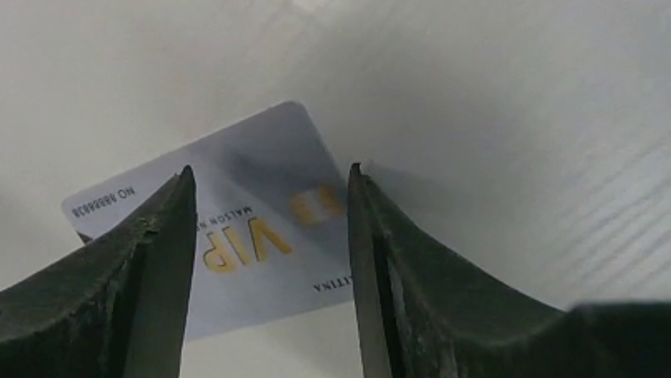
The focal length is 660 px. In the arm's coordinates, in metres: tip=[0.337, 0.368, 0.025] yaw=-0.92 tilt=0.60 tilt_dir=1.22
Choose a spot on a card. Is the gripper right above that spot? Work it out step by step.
Card: pixel (272, 230)
Spot straight below the gripper: (283, 172)
Gap right in the image ≈ -0.004 m
Gap up in the image ≈ -0.017 m
Image right, in the arm's axes = (cos(yaw), sin(yaw)) = (cos(-0.92), sin(-0.92)) = (0.606, -0.796)
Image up, in the arm's axes = (-sin(yaw), cos(yaw)) = (0.796, 0.606)
Move = gap right × image right + gap up × image up = -0.004 × (0.606, -0.796) + (-0.017) × (0.796, 0.606) = (-0.016, -0.007) m
Target = tip + move = (0.337, 0.368) + (-0.016, -0.007) = (0.321, 0.361) m
Length of the move = √((-0.016)² + (-0.007)²) = 0.017 m
Lined up (within 0.02 m)? 0.017 < 0.02, so yes
